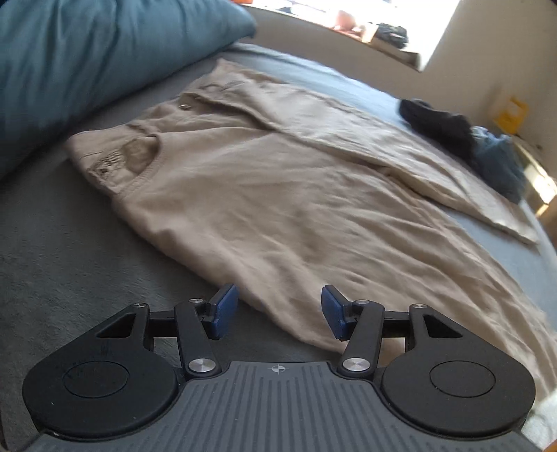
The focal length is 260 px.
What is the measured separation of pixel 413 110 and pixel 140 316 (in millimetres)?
726

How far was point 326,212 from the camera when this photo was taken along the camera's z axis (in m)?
0.254

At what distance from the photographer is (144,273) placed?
6.32 inches

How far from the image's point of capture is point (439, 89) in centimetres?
131.2

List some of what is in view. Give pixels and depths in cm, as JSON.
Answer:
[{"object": "grey bed", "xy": [70, 264], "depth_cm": 14.0}, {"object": "beige trousers", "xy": [296, 194], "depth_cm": 25.4}]

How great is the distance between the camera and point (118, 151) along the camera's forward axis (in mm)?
202

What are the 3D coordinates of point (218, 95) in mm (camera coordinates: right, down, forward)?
(-92, -196, 342)

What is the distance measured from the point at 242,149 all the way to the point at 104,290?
195 mm

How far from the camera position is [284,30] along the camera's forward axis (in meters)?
1.144

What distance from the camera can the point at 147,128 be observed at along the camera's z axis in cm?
24.9

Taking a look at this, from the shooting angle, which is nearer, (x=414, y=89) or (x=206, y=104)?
(x=206, y=104)

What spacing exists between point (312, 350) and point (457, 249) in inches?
9.46

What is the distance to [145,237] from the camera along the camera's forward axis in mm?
172

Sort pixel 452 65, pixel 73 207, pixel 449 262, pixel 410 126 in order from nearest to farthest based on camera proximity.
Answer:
pixel 73 207 → pixel 449 262 → pixel 410 126 → pixel 452 65

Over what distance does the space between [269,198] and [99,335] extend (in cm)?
19.0

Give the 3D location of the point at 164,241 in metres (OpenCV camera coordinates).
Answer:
(-0.082, 0.009, 0.171)

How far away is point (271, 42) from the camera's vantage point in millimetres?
1190

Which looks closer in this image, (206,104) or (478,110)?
(206,104)
